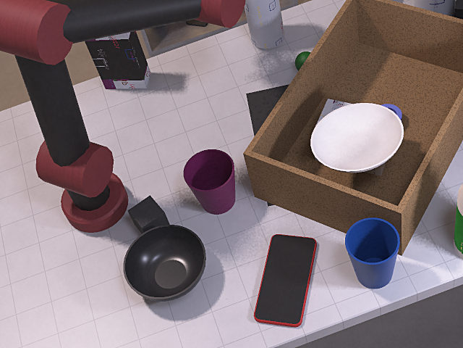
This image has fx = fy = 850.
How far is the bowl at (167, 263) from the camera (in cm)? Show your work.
True span ≈ 12.5 cm
Opposite edges: (124, 263), (205, 263)
Span in pixels = 205 - 124 = 81 px
Depth = focal length · true span / span in pixels = 850 · 12.5 / 81 = 131.2 cm
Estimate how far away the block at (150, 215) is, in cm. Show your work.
True span ≈ 5.0 cm
Opposite edges: (135, 226), (161, 208)
Span in pixels = √((161 - 135)² + (226 - 208)²) = 32 px
Depth = focal length · true span / span in pixels = 850 · 5.0 / 32 = 132.8 cm
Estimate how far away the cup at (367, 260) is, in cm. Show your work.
True span ≈ 10.4 cm
Opposite edges: (362, 284), (377, 218)
Span in pixels = √((377 - 362)² + (284 - 218)²) = 68 px
Depth = focal length · true span / span in pixels = 850 · 10.4 / 68 = 130.0 cm
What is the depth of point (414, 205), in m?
1.246
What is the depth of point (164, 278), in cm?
132.8
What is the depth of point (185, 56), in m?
1.605
